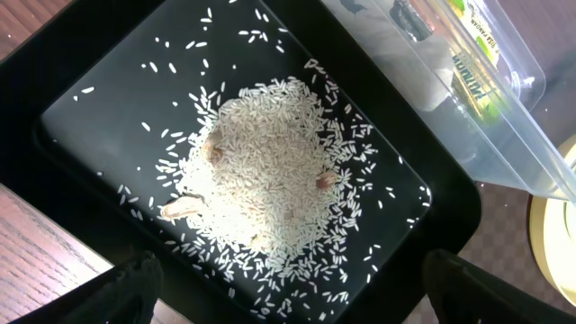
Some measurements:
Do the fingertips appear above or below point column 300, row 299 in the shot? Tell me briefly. In the shot, the fingertips are above point column 300, row 299.
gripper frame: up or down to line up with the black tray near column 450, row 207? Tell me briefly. Move down.
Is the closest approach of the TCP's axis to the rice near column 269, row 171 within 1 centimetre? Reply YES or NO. NO
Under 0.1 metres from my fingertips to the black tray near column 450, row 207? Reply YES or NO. NO
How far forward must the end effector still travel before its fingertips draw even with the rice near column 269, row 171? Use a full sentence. Along the gripper's pointing direction, the rice near column 269, row 171 lies ahead of the fingertips by 0.114 metres.
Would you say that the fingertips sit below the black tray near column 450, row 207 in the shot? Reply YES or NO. YES.
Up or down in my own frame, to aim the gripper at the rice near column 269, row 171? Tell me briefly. It's down in the gripper's frame.
